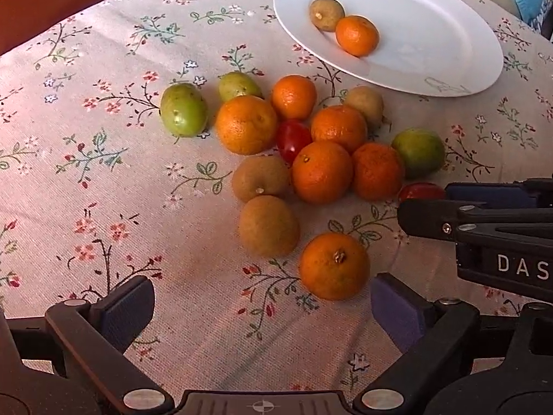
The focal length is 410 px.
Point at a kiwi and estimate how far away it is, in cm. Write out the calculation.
Location: (259, 176)
Endpoints: (231, 183), (289, 170)
Size in pixels = √((289 − 231)² + (183 − 170)²) = 59 px
Actual size ≈ 3.0 cm
Depth = focal length × actual size / size in pixels = 410 × 3.0 / 59 = 20.8 cm
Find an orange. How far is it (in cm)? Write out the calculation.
Location: (335, 262)
Endpoints: (299, 266), (370, 266)
Size in pixels = 370 − 299 = 71 px
Actual size ≈ 3.1 cm
Depth = focal length × actual size / size in pixels = 410 × 3.1 / 71 = 17.9 cm
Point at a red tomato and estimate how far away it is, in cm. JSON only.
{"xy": [292, 136], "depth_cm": 22.2}
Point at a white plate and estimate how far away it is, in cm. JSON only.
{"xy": [438, 47], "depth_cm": 30.9}
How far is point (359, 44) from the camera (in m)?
0.27
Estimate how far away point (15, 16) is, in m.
0.27
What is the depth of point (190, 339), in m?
0.17
